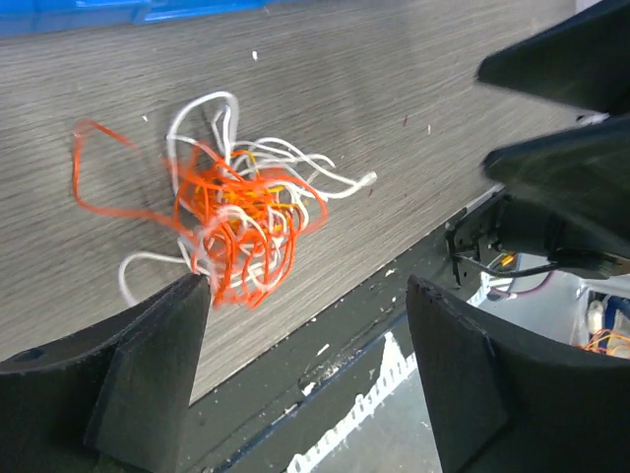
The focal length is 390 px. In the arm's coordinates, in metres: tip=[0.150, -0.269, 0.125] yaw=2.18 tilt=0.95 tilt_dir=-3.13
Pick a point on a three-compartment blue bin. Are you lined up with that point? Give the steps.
Three-compartment blue bin: pixel (23, 17)
Going straight down, the gripper lands at: (213, 255)
Error right in the image: about -0.079 m
Error up in the image: about 0.097 m
Image right, in the arm's axes = (cos(yaw), sin(yaw)) = (cos(2.18), sin(2.18)) = (-0.572, 0.820)
Image up, in the arm's axes = (-sin(yaw), cos(yaw)) = (-0.820, -0.572)
Move = error right * image right + error up * image up = -0.079 * (-0.572, 0.820) + 0.097 * (-0.820, -0.572) = (-0.034, -0.120) m
Goal = tip + move = (0.150, -0.269) + (-0.034, -0.120) = (0.116, -0.389) m
Distance to move = sqrt((-0.034)^2 + (-0.120)^2) = 0.125 m
Lined up (within 0.02 m)? 0.125 >= 0.02, so no
